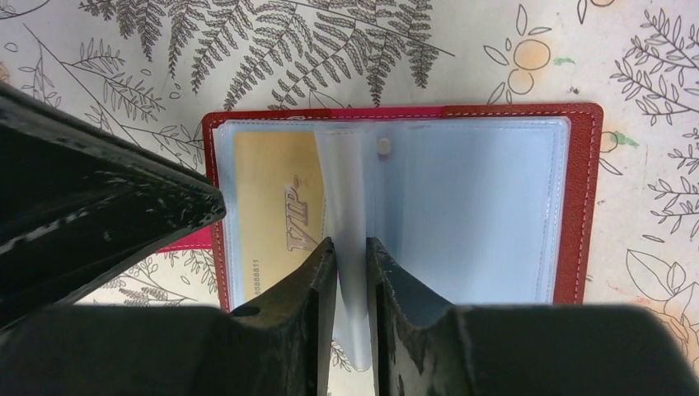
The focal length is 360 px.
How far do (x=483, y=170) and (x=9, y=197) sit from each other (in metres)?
0.150

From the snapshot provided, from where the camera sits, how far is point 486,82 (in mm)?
135

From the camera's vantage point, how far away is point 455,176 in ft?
0.471

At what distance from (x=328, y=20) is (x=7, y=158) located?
4.39 inches

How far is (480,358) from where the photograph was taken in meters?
0.031

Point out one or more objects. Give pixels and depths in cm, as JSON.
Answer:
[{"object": "card holder", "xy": [581, 205], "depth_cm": 13.8}, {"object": "orange-yellow credit card", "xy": [267, 205], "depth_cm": 15.7}]

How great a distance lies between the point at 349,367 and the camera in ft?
0.557

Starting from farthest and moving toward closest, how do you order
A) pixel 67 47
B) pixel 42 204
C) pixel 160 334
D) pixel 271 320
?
pixel 67 47
pixel 42 204
pixel 271 320
pixel 160 334

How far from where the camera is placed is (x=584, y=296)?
145 mm

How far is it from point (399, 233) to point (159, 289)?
0.125 meters

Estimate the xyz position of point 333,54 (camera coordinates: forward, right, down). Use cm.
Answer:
(14.3, -0.8, -5.9)

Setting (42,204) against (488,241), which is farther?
(488,241)

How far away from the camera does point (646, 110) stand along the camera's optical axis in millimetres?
128

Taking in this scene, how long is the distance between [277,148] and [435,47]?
0.246 feet

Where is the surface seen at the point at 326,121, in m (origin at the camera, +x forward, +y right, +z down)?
(0.148, -0.011, -0.033)

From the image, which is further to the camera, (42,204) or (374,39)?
(374,39)

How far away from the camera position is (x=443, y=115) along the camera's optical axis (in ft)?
0.460

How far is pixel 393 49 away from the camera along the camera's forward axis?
139 mm
